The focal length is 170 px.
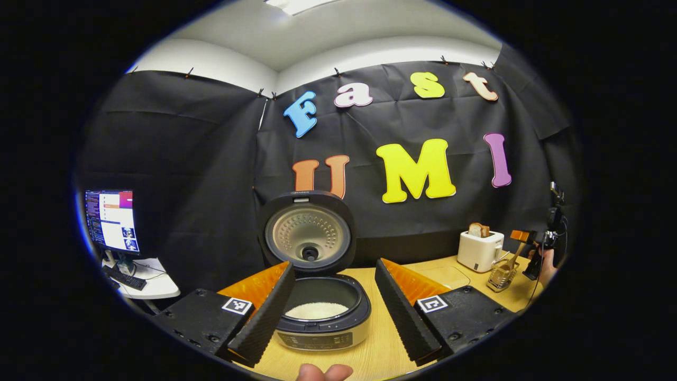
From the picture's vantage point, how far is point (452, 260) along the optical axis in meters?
0.569

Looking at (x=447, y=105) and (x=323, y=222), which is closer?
(x=323, y=222)

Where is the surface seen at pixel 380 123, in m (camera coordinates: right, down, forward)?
(0.213, -0.384, 0.744)

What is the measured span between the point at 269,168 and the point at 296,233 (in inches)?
28.20

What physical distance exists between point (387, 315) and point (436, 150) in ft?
2.371

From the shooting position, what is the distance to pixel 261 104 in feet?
3.364

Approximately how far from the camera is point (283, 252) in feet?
1.153

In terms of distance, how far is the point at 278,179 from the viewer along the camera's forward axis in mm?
911

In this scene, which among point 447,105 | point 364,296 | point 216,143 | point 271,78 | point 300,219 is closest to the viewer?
point 364,296

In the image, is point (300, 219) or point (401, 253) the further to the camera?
point (401, 253)

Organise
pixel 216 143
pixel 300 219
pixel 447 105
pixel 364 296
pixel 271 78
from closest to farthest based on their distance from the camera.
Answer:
pixel 364 296 < pixel 300 219 < pixel 447 105 < pixel 216 143 < pixel 271 78

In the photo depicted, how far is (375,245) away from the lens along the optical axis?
0.711 meters

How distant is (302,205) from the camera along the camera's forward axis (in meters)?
0.318

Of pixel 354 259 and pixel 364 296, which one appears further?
pixel 354 259

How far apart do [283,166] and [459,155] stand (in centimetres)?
91.7

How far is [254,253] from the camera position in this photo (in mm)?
843

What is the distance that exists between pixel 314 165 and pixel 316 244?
594mm

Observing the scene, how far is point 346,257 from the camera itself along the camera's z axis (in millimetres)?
370

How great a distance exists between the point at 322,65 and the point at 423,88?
4.319ft

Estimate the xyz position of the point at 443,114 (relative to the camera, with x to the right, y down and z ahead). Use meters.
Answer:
(0.511, -0.428, 0.605)

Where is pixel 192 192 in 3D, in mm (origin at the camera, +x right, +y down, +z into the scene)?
(-735, 0, 618)

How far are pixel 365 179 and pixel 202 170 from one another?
2.796 ft

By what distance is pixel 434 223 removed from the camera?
62.8cm
